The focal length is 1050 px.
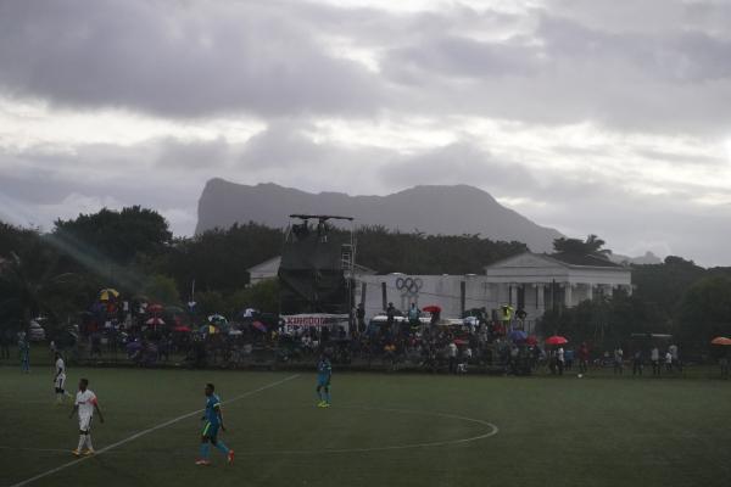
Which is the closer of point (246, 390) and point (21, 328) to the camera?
point (246, 390)

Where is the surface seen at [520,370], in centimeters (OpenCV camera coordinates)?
(862, 706, 5844)

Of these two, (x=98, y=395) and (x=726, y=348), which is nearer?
(x=98, y=395)

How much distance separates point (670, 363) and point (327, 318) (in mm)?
20853

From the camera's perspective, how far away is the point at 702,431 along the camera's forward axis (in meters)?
30.0

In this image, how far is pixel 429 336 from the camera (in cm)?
6456

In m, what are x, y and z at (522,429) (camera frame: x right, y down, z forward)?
(4.52, 5.37, 30.42)

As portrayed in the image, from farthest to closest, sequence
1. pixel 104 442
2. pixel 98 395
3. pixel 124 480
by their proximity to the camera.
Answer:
pixel 98 395 → pixel 104 442 → pixel 124 480

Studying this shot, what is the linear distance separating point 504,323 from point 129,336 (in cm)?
2540

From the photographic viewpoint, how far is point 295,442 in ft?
87.9

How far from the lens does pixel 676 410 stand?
36344 millimetres

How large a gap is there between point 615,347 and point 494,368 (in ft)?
41.4

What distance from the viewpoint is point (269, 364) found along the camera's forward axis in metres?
61.6

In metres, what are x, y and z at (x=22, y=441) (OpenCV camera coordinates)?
(-8.65, 4.99, 26.55)

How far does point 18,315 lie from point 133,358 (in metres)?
21.3

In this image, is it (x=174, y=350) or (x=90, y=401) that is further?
(x=174, y=350)

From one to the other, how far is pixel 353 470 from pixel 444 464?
2.21m

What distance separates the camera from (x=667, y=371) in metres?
61.1

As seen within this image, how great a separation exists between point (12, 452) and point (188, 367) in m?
36.6

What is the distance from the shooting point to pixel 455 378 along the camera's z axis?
55.5 metres

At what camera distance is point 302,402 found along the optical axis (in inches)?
1531

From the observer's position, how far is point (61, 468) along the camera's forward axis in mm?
22297

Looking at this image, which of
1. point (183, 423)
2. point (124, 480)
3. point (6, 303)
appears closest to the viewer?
point (124, 480)
